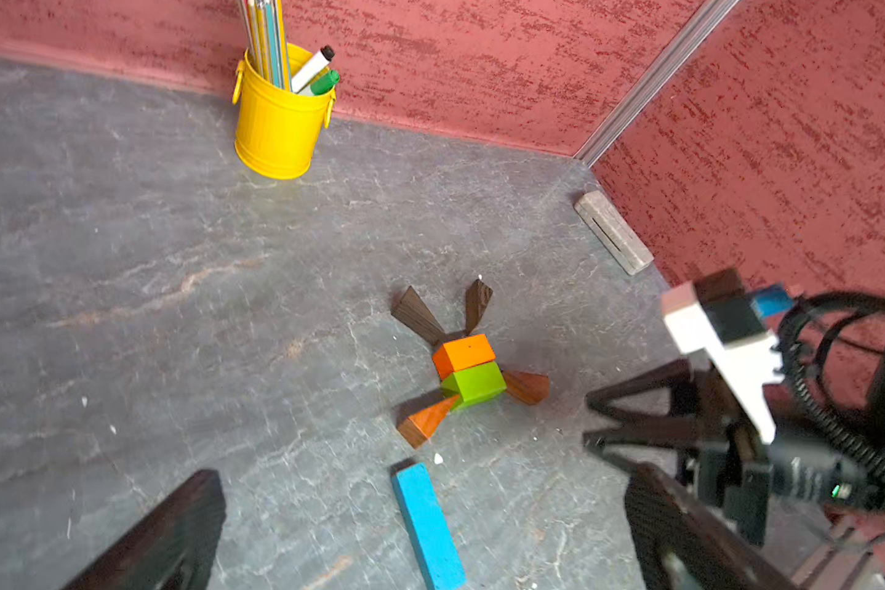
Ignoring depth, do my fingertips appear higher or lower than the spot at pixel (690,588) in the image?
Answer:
higher
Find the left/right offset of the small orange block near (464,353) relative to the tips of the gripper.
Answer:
right: 4.2 centimeters
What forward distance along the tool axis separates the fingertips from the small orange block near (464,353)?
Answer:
29.1 centimeters
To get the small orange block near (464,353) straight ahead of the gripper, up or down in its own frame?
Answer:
down
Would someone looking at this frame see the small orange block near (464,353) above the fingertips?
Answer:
yes
